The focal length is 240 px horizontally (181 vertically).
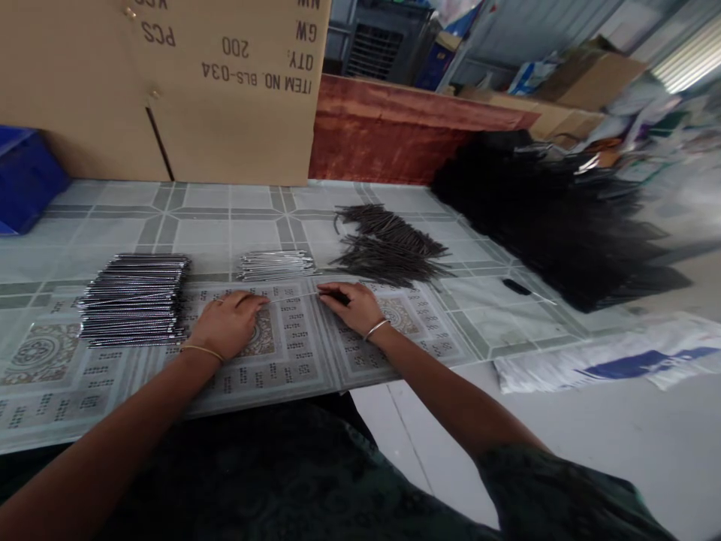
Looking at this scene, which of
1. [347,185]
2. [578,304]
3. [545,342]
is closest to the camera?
[545,342]

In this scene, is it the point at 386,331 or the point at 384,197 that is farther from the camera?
the point at 384,197

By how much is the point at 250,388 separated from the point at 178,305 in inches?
7.62

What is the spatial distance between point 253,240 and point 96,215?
31.8 cm

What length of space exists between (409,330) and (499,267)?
391 mm

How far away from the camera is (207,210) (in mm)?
506

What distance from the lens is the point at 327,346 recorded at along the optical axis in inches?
14.34

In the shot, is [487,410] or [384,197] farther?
[384,197]

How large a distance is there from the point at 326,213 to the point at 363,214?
96 mm

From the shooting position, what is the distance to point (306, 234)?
1.783 feet

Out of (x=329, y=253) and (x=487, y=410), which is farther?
(x=329, y=253)

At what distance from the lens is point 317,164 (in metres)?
0.681

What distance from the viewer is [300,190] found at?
0.668m

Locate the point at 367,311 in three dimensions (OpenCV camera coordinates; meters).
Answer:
(0.008, 0.084, 0.371)

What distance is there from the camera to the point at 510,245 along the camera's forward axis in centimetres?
74.9

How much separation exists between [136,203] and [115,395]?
1.614 ft

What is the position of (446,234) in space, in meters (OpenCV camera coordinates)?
(0.234, -0.134, 0.724)

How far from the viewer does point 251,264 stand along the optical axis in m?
0.416

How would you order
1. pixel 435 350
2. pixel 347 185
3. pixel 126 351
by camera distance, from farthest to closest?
1. pixel 347 185
2. pixel 435 350
3. pixel 126 351

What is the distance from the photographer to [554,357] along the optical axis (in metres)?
1.118

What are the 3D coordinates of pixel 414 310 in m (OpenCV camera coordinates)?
(0.099, 0.101, 0.479)

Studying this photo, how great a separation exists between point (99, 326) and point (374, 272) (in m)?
0.459

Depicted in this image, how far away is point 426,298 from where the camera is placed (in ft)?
1.674
